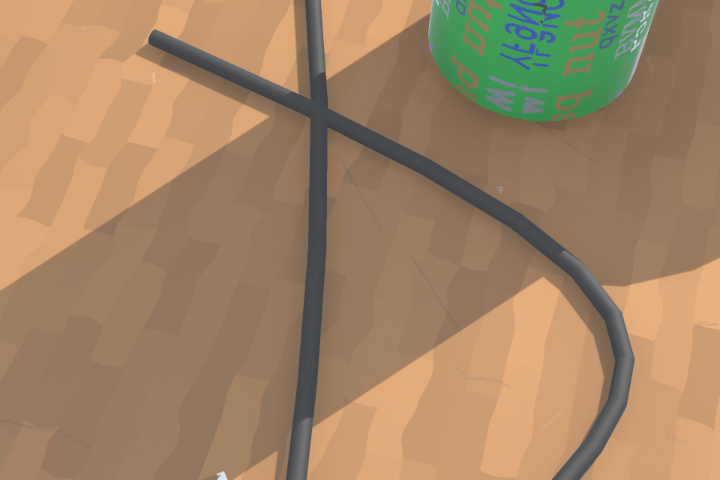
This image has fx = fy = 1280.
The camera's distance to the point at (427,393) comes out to 32.9 cm.
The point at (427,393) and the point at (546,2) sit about 10.6 cm from each other.
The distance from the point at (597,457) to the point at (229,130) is 14.1 cm.
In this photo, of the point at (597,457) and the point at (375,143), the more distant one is the point at (375,143).
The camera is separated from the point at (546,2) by 33.5 cm.
